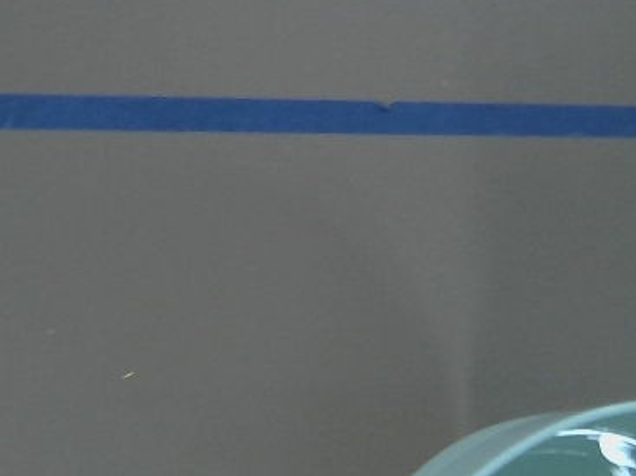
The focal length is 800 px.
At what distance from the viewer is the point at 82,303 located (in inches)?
9.21

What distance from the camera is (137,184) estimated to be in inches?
9.30

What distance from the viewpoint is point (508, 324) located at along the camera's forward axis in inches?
10.17

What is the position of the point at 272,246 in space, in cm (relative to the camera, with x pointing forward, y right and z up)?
(24.4, -1.4, -0.3)

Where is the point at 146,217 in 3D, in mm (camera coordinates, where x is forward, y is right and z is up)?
(237, -51, 6)

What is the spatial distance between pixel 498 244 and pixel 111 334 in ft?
0.40

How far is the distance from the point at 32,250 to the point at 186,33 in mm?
78

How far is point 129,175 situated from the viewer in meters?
0.24

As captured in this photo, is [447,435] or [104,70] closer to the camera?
[104,70]

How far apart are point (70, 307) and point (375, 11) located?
12.7cm

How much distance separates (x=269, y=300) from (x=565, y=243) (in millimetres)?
97

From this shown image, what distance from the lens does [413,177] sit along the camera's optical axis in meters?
0.25

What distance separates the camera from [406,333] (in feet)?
0.83

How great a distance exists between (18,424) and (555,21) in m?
0.21

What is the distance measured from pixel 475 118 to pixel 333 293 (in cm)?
7.0

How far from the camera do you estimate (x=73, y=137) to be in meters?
0.23

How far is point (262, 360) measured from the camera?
24.4cm

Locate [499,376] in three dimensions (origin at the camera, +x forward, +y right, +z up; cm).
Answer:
(25.8, 5.8, -4.5)

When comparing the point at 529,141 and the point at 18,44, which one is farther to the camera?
the point at 529,141

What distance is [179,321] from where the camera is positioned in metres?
0.24
